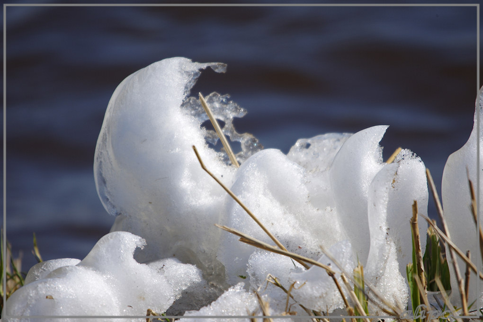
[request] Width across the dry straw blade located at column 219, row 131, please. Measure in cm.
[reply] 0.6 centimetres
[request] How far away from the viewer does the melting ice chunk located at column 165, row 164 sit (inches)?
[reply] 22.5 inches
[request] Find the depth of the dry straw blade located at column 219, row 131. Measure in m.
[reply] 0.648 metres
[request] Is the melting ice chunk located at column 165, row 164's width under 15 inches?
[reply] yes
